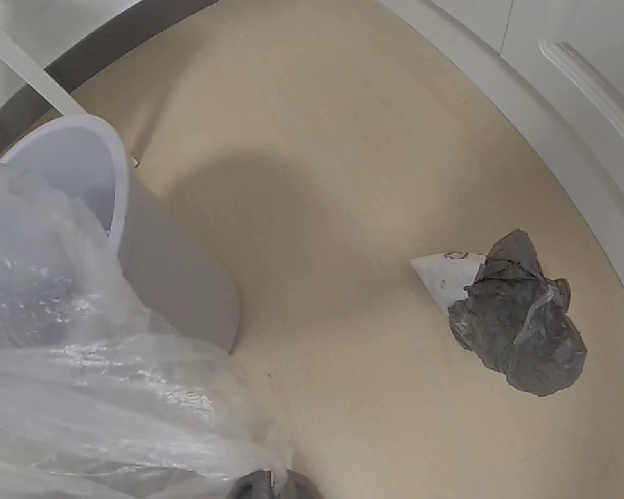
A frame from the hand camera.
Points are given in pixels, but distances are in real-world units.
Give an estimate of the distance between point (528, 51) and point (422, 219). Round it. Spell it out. Twenty-three centimetres
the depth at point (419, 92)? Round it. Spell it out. Forty-seven centimetres
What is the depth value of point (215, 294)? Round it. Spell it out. Thirty centimetres
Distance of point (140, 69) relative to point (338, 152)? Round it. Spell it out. Fifty-two centimetres
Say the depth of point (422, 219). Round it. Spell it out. Thirty-nine centimetres
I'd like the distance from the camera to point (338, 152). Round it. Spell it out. Forty-five centimetres
